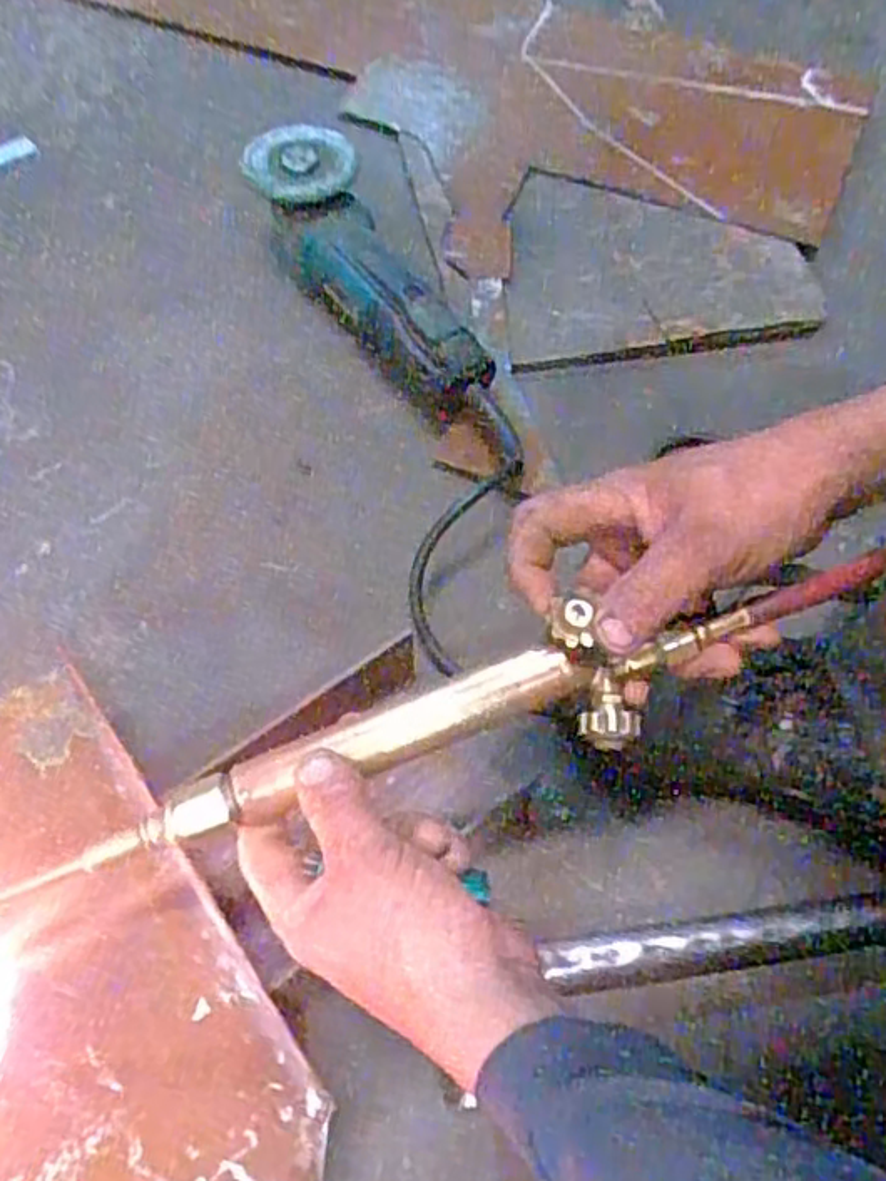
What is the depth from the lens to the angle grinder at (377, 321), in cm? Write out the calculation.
Opposite edges: (269, 129), (503, 485)
True size across the line of sight ~ 34.5 cm
Size in pixels = sqrt((503 - 269)**2 + (485 - 129)**2) = 426 px
Focal length ~ 930 px
Distance = focal length * true size / size in pixels = 930 * 34.5 / 426 = 75.3 cm
